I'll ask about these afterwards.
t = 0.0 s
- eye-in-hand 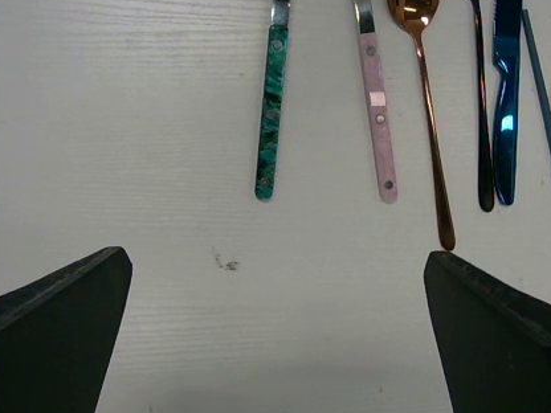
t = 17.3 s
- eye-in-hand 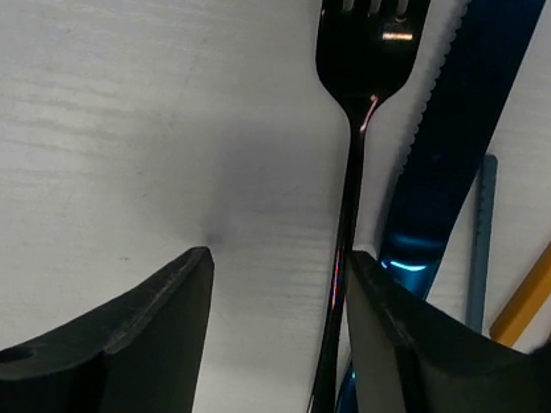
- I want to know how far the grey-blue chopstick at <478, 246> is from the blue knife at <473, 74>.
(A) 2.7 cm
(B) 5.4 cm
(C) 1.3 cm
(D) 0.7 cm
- B
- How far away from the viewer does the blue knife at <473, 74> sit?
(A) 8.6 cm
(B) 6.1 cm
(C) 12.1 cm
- C
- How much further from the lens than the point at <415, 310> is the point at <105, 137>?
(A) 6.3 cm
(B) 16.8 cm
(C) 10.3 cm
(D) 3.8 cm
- D
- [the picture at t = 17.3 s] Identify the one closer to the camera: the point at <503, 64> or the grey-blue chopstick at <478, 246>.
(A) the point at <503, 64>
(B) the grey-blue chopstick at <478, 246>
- A
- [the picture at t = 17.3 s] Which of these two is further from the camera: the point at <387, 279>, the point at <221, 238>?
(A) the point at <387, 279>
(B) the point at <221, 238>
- B
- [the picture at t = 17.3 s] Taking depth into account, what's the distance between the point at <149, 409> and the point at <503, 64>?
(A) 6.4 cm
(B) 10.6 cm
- B
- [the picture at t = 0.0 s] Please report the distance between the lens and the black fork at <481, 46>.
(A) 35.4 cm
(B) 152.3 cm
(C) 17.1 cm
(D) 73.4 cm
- A
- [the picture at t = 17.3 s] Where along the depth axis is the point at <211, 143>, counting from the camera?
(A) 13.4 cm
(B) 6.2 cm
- A
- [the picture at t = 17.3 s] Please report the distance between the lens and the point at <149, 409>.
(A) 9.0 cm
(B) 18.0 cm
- A
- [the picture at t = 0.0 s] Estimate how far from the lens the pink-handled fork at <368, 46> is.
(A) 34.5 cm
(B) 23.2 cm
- A
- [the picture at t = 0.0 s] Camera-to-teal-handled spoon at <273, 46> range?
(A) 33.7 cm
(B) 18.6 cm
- A
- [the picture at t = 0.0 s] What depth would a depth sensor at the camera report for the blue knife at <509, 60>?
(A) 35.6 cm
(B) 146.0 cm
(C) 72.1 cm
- A
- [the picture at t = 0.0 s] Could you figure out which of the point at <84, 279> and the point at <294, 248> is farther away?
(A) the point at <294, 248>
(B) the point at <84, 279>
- A
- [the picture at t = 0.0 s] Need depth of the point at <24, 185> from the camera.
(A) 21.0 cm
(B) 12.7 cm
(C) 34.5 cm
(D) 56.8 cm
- C
